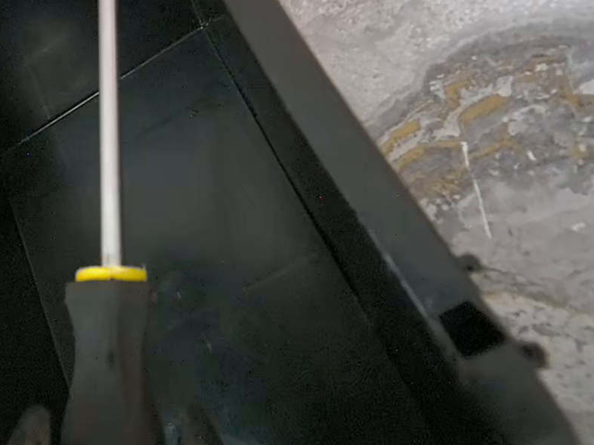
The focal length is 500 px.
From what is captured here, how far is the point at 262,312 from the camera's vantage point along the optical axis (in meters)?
0.170

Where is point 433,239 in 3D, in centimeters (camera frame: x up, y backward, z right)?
(-0.2, -9.5, 2.0)

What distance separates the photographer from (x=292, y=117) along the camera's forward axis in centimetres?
10.1

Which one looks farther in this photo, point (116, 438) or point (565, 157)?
point (565, 157)

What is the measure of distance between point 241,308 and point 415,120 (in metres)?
0.078

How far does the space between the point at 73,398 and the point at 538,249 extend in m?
0.135

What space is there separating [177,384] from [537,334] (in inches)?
3.94

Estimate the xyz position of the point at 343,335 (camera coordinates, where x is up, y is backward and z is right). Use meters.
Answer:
(-0.030, -0.168, 0.011)

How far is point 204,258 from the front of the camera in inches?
6.83

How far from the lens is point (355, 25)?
18.5 cm

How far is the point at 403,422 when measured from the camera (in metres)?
0.165

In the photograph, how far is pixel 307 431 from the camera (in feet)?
0.542

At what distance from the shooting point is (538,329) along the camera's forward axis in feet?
0.558

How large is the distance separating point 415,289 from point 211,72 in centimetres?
11.7

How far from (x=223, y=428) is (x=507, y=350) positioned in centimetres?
9.9

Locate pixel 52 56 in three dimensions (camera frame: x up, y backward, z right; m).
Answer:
(0.051, -0.148, -0.078)

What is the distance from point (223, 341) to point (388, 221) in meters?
0.091

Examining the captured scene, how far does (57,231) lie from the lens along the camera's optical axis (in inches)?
6.85

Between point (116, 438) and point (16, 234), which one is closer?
point (116, 438)

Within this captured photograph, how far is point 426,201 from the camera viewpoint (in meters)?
0.176

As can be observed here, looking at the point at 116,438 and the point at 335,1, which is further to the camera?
the point at 335,1
